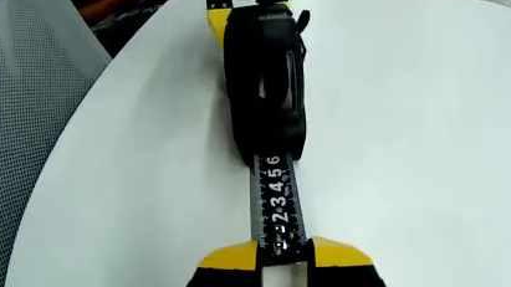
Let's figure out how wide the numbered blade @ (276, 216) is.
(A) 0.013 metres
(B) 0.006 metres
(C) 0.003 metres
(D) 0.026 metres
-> (D) 0.026 metres
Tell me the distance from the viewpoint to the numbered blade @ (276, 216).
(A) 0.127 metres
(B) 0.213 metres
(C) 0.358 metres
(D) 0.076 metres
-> (A) 0.127 metres
